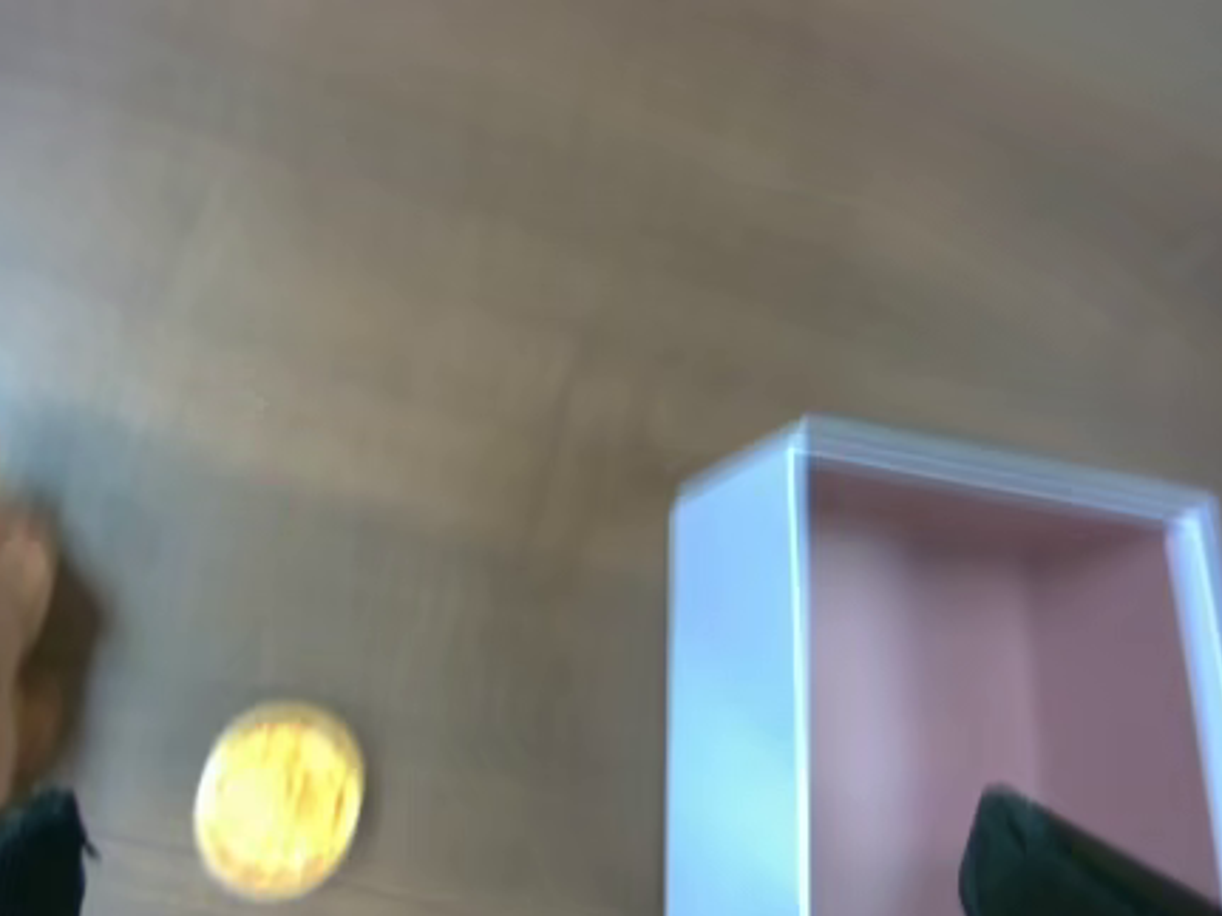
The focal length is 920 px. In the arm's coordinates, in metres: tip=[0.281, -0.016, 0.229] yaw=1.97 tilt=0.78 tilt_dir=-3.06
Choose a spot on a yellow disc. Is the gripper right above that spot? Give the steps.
Yellow disc: pixel (279, 801)
Spot straight below the gripper: (320, 785)
Error right in the picture ~ -0.012 m
Error up in the picture ~ -0.006 m
Picture right, in the arm's axes = (cos(yaw), sin(yaw)) = (cos(1.97), sin(1.97)) = (-0.389, 0.921)
Picture up, in the arm's axes = (-sin(yaw), cos(yaw)) = (-0.921, -0.389)
Move = error right * picture right + error up * picture up = -0.012 * (-0.389, 0.921) + (-0.006) * (-0.921, -0.389) = (0.010, -0.009) m
Target = tip + move = (0.281, -0.016) + (0.010, -0.009) = (0.291, -0.025) m
Distance to move = sqrt(0.010**2 + (-0.009)**2) = 0.013 m
Lined up (within 0.02 m)? 0.013 < 0.02, so yes
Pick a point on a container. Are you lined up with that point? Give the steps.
Container: pixel (954, 611)
Spot straight below the gripper: (320, 785)
Error right in the picture ~ 0.285 m
Error up in the picture ~ 0.078 m
Picture right, in the arm's axes = (cos(yaw), sin(yaw)) = (cos(1.97), sin(1.97)) = (-0.389, 0.921)
Picture up, in the arm's axes = (-sin(yaw), cos(yaw)) = (-0.921, -0.389)
Move = error right * picture right + error up * picture up = 0.285 * (-0.389, 0.921) + 0.078 * (-0.921, -0.389) = (-0.183, 0.232) m
Target = tip + move = (0.281, -0.016) + (-0.183, 0.232) = (0.098, 0.216) m
Distance to move = sqrt((-0.183)**2 + 0.232**2) = 0.295 m
Lined up (within 0.02 m)? 0.295 >= 0.02, so no
